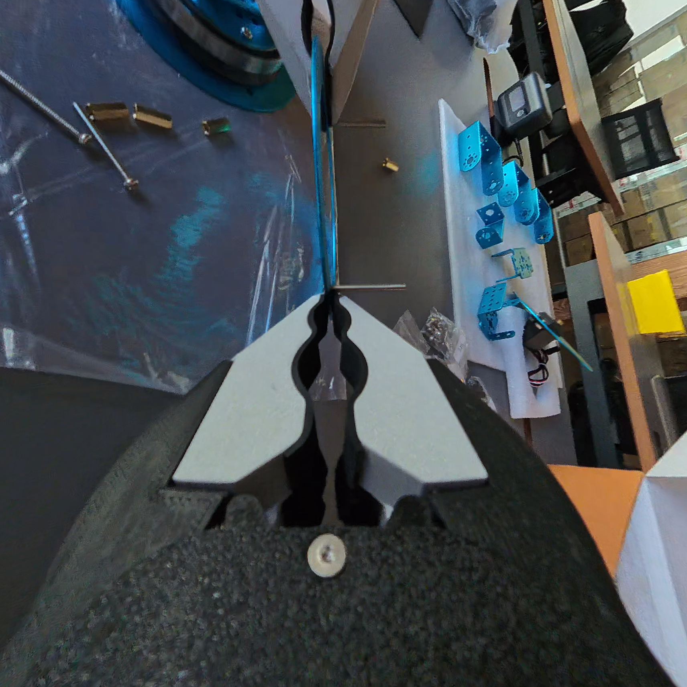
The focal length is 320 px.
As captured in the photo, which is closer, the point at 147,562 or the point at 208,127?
the point at 147,562

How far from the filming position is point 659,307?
1.109m

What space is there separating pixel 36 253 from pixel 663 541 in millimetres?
538

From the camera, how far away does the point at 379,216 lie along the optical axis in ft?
0.853

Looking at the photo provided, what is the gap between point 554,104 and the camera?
1.318 m

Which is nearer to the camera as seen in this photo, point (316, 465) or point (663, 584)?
point (316, 465)

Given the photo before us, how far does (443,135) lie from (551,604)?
0.426m

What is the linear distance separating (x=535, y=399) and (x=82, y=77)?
16.67 inches

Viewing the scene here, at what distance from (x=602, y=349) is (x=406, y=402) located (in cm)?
131.1

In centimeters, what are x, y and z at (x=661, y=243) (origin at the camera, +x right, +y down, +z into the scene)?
(314.1, -100.6, 327.8)

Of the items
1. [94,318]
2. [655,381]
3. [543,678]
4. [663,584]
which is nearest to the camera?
[543,678]

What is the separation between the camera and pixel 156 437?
7.2 centimetres

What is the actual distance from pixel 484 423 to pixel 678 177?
4.838 meters

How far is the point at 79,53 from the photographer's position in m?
0.132

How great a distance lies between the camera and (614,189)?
1579 millimetres

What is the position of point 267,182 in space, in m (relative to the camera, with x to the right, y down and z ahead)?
(-0.046, -0.097, 0.189)

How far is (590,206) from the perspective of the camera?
373.9cm

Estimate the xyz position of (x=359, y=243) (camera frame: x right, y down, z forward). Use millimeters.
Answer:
(11, -74, 236)

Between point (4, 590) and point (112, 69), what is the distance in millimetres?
204

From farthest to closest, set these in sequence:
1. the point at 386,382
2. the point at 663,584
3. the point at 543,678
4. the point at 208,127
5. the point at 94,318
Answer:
the point at 663,584
the point at 208,127
the point at 94,318
the point at 386,382
the point at 543,678

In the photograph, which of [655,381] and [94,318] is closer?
[94,318]

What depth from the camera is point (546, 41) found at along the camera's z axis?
1.496 meters

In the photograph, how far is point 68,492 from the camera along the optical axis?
0.109 meters
